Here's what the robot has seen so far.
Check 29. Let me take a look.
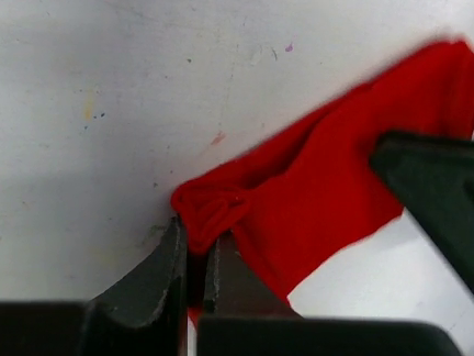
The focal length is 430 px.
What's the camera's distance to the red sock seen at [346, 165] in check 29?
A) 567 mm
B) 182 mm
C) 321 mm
B
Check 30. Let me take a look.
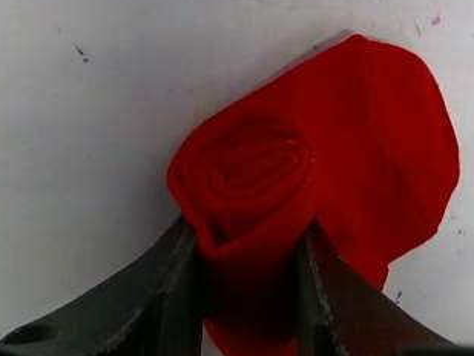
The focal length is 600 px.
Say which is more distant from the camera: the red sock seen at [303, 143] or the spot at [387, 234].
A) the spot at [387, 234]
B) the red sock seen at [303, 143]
A
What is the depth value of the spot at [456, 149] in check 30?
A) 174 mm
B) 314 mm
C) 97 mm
A
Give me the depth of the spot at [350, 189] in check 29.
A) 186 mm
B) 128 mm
A
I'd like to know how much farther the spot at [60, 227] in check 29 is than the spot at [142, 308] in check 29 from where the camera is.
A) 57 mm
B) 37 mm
A
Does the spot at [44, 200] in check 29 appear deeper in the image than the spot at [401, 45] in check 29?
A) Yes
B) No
B
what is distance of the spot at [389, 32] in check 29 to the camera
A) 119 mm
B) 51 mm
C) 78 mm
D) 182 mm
D
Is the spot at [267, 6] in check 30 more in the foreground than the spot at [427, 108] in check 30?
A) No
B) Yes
B
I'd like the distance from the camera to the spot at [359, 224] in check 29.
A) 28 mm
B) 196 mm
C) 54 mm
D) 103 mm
B
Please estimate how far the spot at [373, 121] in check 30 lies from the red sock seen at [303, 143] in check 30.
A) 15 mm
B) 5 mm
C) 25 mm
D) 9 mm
C
